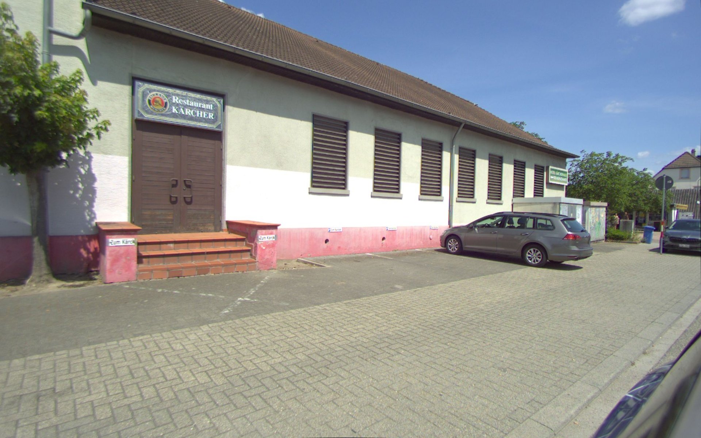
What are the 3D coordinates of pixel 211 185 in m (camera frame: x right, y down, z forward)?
(-3.17, -0.67, 8.58)

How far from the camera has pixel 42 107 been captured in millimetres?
5006

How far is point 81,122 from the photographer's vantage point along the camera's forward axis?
18.5 feet

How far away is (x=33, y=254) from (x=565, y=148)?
76.0 ft

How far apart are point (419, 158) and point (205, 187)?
7.77 m

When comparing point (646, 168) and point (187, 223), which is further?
point (646, 168)

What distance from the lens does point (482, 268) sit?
929cm

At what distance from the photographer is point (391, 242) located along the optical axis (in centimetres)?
1239

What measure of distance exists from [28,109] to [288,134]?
5.59m

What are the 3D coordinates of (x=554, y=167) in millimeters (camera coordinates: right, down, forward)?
(11769, -2558, 20502)

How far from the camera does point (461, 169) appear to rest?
15.3m

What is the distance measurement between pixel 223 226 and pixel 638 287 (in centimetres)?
913

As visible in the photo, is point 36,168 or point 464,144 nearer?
point 36,168

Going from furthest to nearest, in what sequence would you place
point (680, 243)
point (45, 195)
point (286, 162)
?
point (680, 243), point (286, 162), point (45, 195)

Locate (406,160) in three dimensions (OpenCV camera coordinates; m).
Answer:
(2.16, -1.84, 12.84)

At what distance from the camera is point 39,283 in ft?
19.1

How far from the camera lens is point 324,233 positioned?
10591mm

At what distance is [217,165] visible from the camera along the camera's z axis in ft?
28.4

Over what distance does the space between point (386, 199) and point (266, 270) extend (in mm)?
5844

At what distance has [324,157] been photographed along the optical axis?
10.6m

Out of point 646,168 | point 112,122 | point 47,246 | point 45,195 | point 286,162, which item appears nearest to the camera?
point 45,195

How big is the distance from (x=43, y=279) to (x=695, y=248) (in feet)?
69.1
